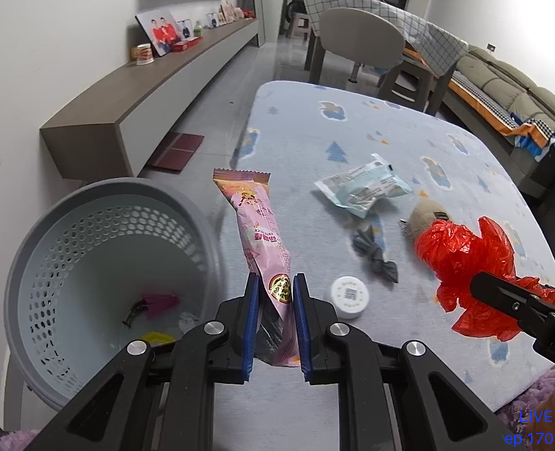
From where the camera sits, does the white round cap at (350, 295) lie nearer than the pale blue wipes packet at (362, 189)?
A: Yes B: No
A

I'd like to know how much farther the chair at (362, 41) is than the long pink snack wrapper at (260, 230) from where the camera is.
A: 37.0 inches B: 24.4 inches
B

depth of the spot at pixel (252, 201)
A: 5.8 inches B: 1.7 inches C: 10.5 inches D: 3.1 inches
A

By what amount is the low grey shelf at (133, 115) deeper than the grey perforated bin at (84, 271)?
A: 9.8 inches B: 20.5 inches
A

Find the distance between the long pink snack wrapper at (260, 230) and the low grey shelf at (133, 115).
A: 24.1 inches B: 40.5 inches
A

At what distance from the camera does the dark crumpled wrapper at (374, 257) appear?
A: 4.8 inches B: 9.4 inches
B

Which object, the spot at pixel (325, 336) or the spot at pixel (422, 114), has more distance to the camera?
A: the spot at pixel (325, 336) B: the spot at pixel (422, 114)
B

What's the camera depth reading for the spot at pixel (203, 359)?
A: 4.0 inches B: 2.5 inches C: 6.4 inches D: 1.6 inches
B

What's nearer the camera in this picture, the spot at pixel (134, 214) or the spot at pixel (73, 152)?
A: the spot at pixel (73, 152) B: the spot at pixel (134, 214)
B

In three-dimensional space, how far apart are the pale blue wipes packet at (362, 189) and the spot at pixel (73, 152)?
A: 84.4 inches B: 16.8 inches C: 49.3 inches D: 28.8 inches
D

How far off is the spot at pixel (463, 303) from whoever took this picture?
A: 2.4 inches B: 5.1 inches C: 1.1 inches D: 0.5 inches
B

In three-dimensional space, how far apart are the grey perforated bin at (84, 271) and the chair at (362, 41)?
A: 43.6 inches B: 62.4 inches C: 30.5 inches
A

